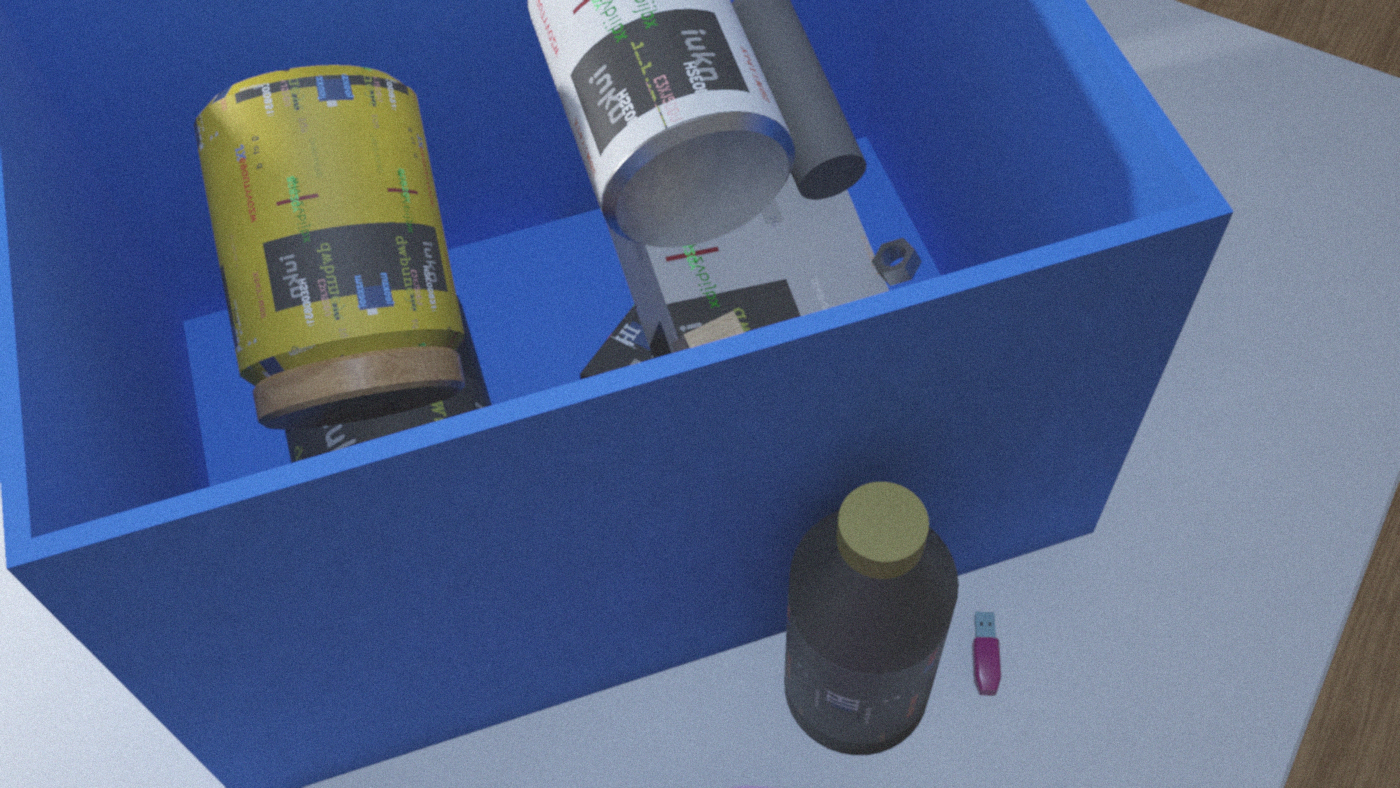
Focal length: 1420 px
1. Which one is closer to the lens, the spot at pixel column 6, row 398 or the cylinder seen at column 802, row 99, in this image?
spot at pixel column 6, row 398
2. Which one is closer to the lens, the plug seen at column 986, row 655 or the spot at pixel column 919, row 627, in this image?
spot at pixel column 919, row 627
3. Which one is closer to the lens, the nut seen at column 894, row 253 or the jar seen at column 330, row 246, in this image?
jar
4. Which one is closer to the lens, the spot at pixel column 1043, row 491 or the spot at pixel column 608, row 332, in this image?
spot at pixel column 1043, row 491
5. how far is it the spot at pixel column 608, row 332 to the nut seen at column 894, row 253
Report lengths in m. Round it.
0.18
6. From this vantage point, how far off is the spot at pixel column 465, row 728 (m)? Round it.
0.59
